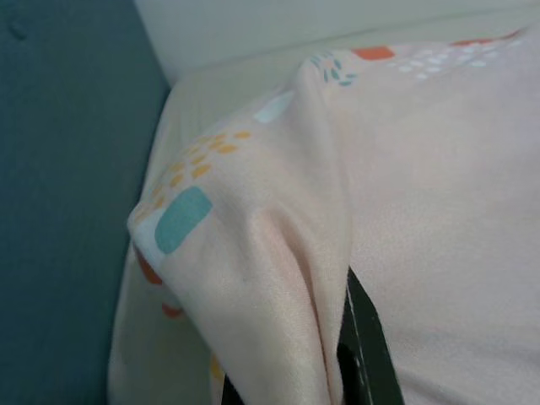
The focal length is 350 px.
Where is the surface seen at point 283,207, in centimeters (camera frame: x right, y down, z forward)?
(0.2, 0.1, 8.3)

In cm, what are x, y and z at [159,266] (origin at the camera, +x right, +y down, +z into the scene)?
(-3.0, 1.7, 9.0)

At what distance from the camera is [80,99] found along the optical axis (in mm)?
489

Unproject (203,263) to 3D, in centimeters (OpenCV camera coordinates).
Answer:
(-1.6, 1.4, 8.1)

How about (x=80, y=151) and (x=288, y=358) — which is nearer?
(x=288, y=358)

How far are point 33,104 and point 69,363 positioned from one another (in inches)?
11.88

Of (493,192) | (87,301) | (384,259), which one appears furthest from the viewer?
(87,301)

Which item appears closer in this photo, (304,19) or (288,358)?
(288,358)

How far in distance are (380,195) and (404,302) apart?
0.039 metres

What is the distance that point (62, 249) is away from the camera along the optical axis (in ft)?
1.354

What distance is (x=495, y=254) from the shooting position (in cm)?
11.6

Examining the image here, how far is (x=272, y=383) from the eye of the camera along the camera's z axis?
6.1 centimetres

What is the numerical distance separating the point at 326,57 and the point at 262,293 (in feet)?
0.406

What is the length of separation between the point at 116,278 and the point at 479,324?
1.665 ft

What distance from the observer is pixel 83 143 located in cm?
48.2

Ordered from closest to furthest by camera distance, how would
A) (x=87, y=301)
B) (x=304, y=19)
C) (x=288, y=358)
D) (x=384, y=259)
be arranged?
(x=288, y=358), (x=384, y=259), (x=87, y=301), (x=304, y=19)

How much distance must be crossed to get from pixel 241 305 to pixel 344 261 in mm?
25

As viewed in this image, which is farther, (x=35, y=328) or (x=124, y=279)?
(x=124, y=279)

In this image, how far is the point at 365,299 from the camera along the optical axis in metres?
0.074

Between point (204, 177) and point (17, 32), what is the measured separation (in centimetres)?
43.3

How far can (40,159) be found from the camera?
39.9cm

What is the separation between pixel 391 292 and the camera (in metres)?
0.101

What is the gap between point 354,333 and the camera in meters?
0.068
